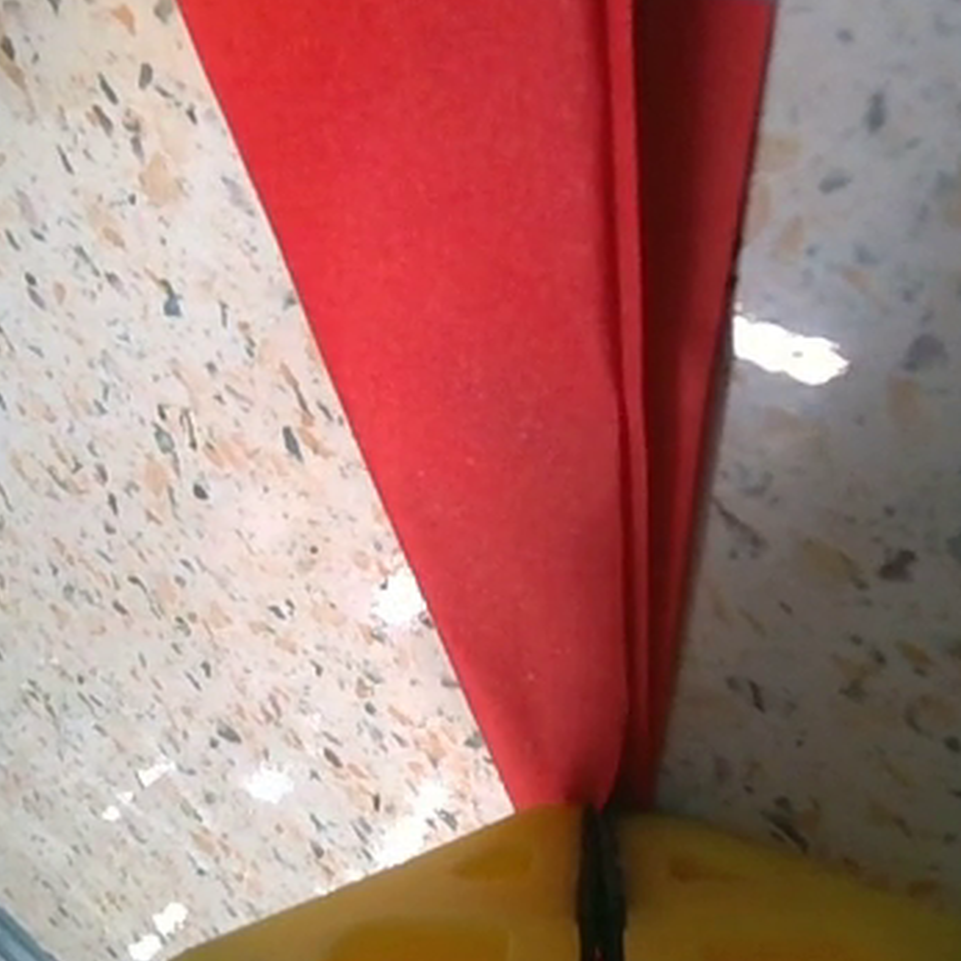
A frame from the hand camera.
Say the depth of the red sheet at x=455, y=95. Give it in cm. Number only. 6.5
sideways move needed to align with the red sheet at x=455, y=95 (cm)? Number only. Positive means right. -0.9
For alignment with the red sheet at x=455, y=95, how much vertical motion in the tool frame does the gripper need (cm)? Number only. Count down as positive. -6.3
